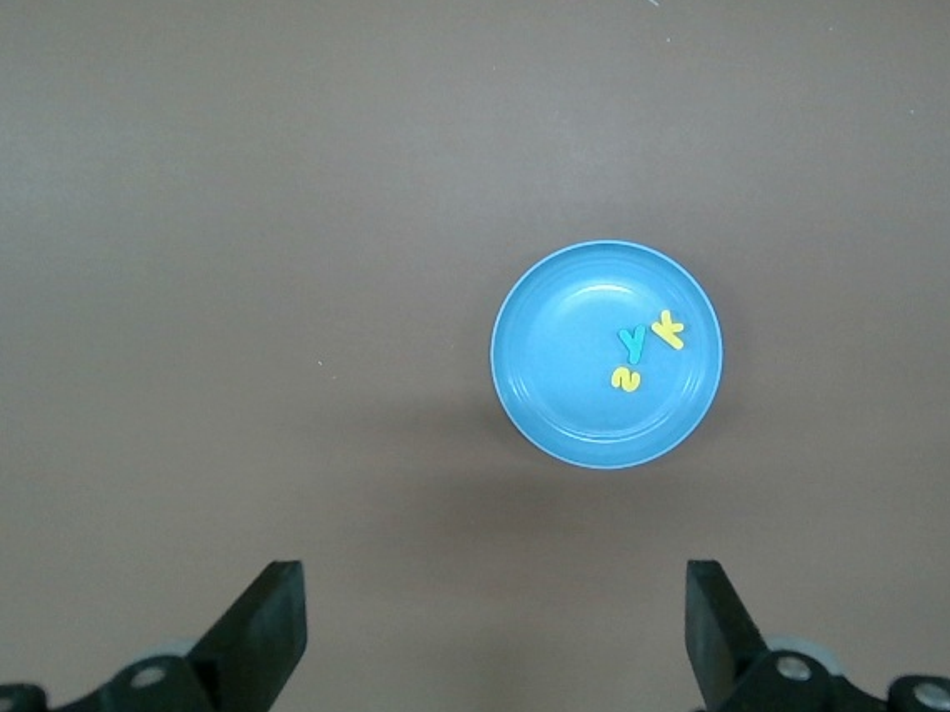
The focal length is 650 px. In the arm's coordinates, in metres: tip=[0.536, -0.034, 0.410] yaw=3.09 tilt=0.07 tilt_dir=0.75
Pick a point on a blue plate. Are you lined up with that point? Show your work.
Blue plate: at (572, 391)
Where the gripper would land: (549, 337)
Error right in the picture ≈ 0.019 m
Error up in the picture ≈ -0.047 m
Picture right, in the arm's axes = (cos(yaw), sin(yaw)) = (cos(3.09), sin(3.09)) = (-0.999, 0.052)
Picture up, in the arm's axes = (-sin(yaw), cos(yaw)) = (-0.052, -0.999)
Move = error right * picture right + error up * picture up = 0.019 * (-0.999, 0.052) + (-0.047) * (-0.052, -0.999) = (-0.017, 0.048) m
New position = tip + move = (0.536, -0.034) + (-0.017, 0.048) = (0.519, 0.014) m
Distance to move = sqrt((-0.017)^2 + 0.048^2) = 0.051 m
Lined up (within 0.02 m)? 0.051 >= 0.02, so no
